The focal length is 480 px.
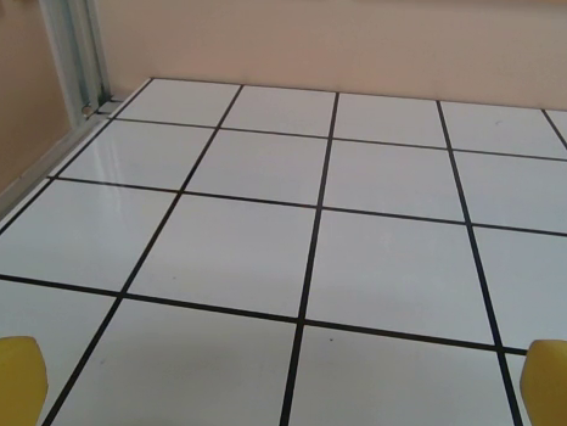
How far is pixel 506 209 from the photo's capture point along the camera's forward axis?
336 millimetres

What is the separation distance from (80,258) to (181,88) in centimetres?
25.9

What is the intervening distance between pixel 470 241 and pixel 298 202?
11.5cm

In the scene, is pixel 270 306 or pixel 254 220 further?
pixel 254 220

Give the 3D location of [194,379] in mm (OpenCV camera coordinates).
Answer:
(-42, 77, 227)

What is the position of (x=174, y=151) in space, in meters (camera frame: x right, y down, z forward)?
(-0.089, -0.051, 0.392)

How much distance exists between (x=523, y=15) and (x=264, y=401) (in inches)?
15.70

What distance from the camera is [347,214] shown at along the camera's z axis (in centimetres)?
32.8

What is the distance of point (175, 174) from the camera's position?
36.5 cm

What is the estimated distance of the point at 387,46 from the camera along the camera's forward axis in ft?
1.504

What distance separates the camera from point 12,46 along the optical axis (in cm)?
41.0

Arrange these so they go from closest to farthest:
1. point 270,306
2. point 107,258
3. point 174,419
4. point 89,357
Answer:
point 174,419 < point 89,357 < point 270,306 < point 107,258

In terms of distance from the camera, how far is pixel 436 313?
0.261 meters

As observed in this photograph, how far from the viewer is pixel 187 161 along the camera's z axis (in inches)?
14.95

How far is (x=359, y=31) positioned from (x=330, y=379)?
1.117ft

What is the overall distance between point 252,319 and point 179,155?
0.181m

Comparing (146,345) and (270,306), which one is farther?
(270,306)

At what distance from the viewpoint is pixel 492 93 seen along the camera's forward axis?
468mm

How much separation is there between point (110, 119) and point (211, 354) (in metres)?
0.282

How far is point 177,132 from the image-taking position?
0.419m

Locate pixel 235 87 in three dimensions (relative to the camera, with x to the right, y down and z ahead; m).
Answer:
(-0.051, -0.132, 0.498)

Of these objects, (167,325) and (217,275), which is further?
(217,275)

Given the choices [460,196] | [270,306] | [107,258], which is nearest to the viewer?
[270,306]
